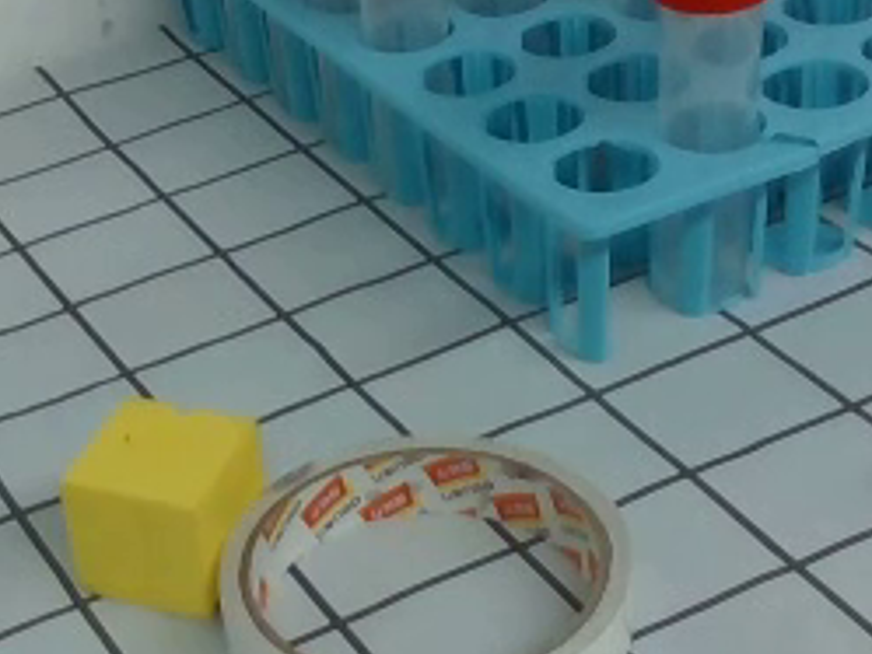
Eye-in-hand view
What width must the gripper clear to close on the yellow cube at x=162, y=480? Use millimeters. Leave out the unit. 40
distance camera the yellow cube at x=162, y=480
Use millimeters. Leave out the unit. 481
